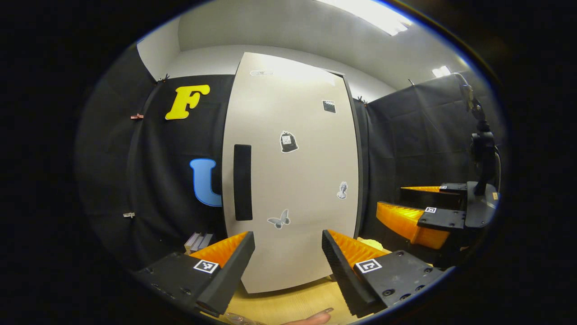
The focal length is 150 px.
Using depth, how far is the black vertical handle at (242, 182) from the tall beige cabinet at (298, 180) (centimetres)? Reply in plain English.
13.1 cm
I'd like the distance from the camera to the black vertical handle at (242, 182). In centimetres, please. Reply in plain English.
The black vertical handle at (242, 182) sits about 31.1 cm away.
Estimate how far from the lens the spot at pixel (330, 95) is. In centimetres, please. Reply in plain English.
Estimated at 38.3 cm.
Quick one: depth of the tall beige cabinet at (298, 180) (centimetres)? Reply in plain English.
It's 34.4 cm away.
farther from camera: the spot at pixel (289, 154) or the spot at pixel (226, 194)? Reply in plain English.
Probably the spot at pixel (289, 154).
